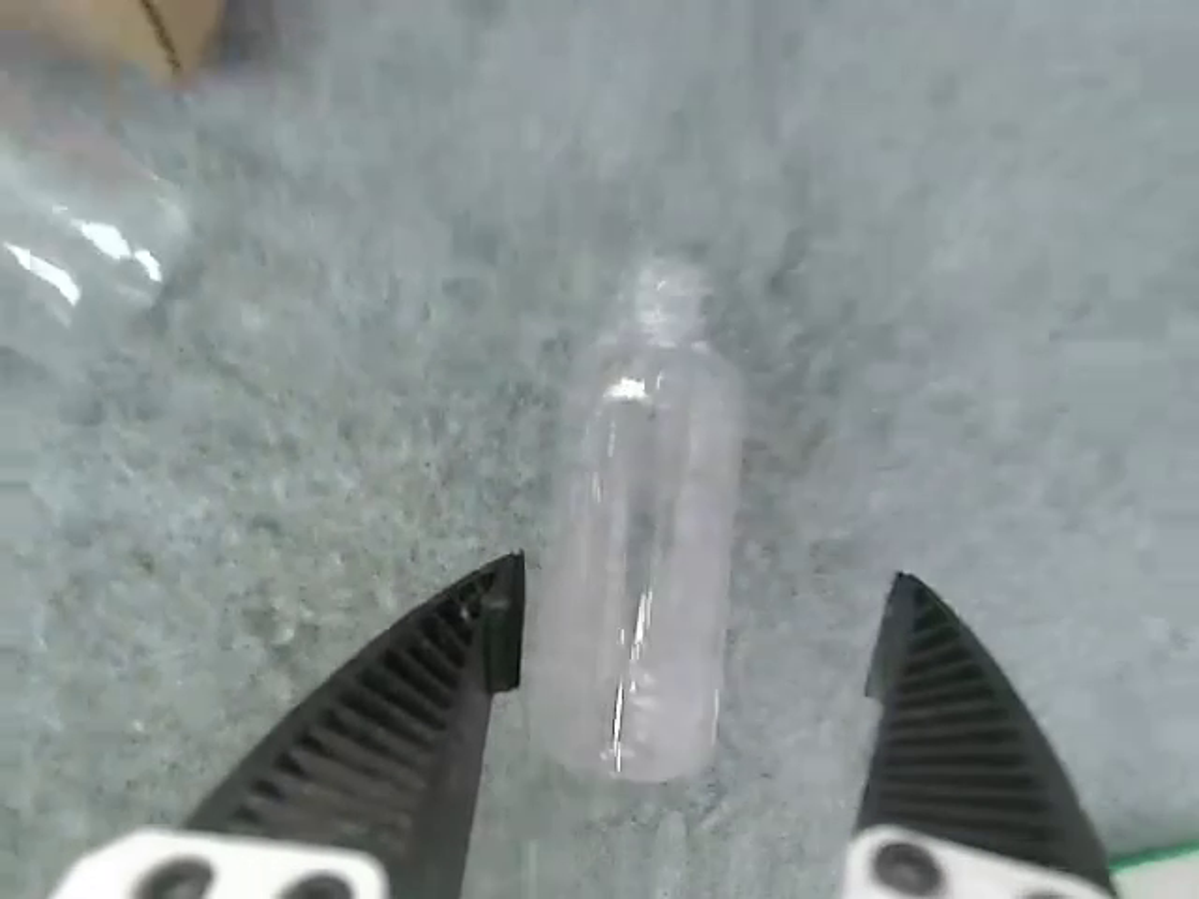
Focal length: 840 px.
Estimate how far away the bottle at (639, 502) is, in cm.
22.5
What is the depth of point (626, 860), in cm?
22.2
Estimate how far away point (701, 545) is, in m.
0.23
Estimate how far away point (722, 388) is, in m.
0.23
